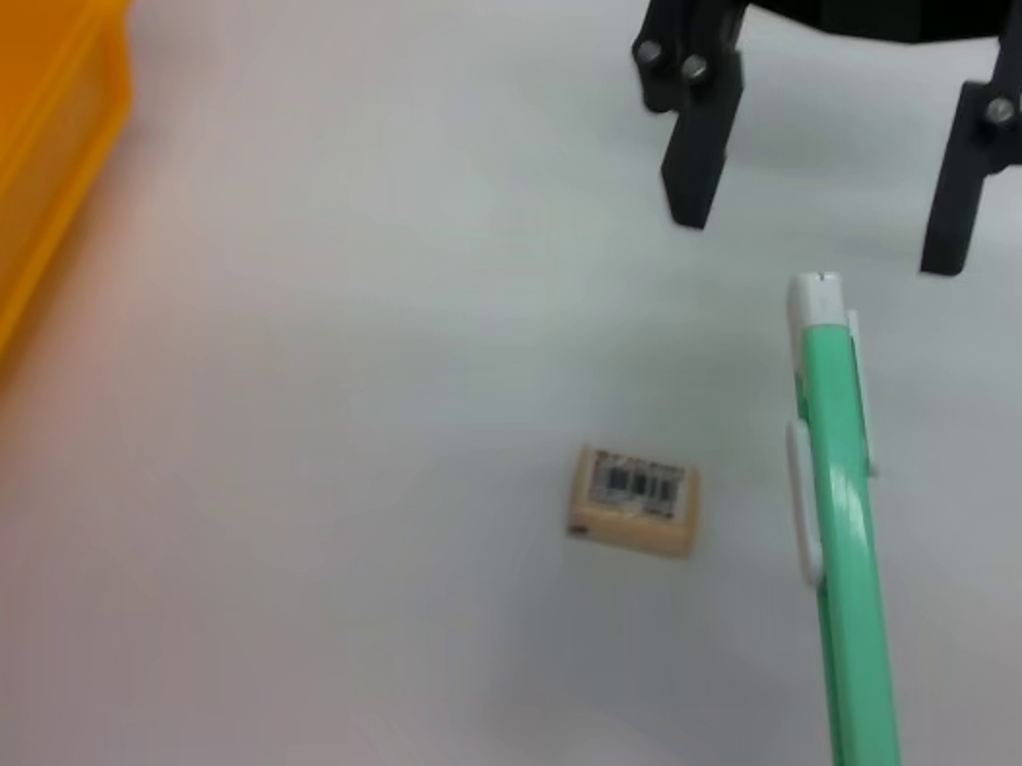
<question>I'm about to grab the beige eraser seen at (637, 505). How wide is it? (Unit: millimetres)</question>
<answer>23 millimetres.</answer>
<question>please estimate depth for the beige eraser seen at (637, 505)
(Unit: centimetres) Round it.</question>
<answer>30 centimetres.</answer>
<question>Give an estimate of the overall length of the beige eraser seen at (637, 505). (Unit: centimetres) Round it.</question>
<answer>3 centimetres.</answer>
